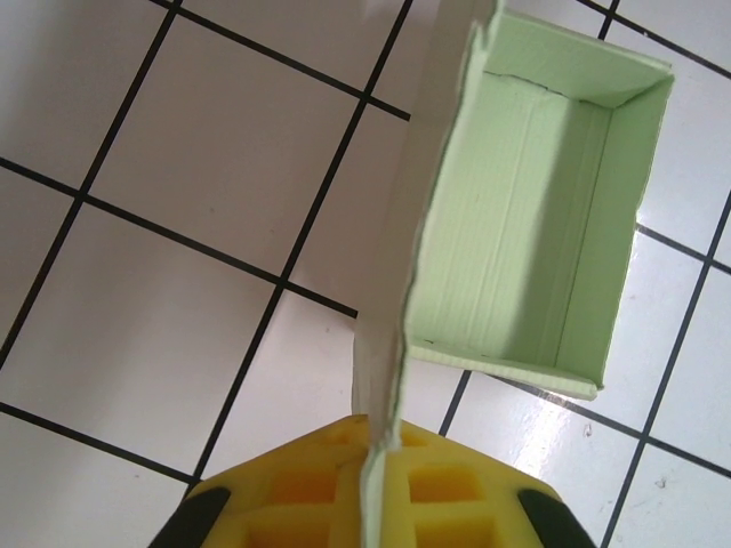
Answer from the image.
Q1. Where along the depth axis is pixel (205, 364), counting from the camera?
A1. 20.9 centimeters

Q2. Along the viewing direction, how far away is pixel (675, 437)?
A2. 23.2 centimeters

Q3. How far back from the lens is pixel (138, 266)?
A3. 20.8 centimeters

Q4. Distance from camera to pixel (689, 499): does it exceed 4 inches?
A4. yes

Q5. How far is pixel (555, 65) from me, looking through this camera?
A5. 21.4 centimeters

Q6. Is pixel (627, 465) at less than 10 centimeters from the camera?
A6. no

